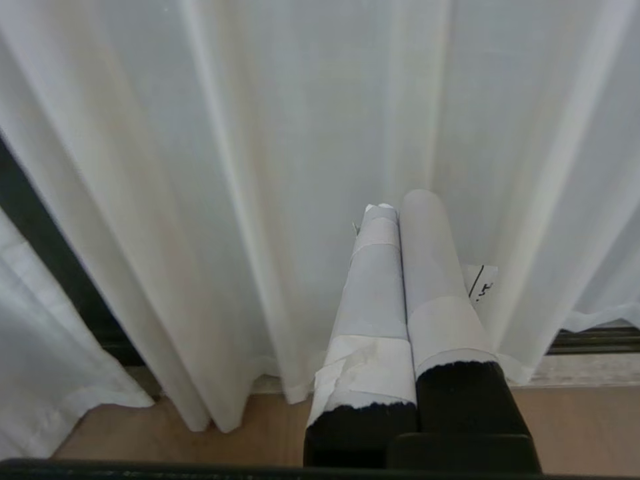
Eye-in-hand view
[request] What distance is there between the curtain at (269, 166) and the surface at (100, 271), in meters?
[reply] 0.259 meters
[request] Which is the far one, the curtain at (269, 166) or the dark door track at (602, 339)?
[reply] The dark door track
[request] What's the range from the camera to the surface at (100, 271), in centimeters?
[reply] 58.5 centimeters
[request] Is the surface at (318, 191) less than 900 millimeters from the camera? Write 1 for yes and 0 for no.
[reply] 1
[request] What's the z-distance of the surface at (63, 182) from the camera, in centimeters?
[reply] 49.5 centimeters
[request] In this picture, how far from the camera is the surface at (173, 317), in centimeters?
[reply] 68.3 centimeters
